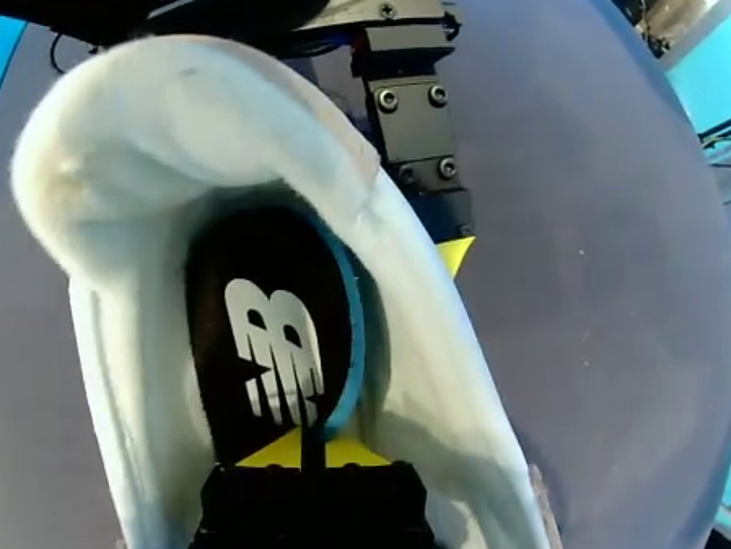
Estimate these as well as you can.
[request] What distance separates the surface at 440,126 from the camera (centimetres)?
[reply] 8.4 cm
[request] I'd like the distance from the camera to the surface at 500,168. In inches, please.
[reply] 6.3 in
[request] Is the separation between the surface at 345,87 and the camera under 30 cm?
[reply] Yes
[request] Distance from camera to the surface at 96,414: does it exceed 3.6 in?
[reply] No
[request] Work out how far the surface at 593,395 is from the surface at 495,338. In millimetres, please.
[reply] 74 mm
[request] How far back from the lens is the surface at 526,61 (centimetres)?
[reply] 17.5 cm
